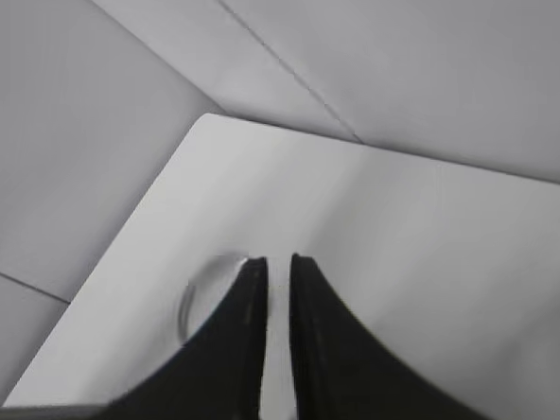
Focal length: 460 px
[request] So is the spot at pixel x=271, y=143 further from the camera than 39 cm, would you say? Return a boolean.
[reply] true
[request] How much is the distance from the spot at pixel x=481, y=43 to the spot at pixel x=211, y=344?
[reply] 15.2 cm
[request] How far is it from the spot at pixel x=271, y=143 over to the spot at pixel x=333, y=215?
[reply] 16.5 cm
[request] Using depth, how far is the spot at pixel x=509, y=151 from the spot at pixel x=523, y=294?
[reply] 7.1 cm
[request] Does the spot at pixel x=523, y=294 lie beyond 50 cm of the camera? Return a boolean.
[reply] false
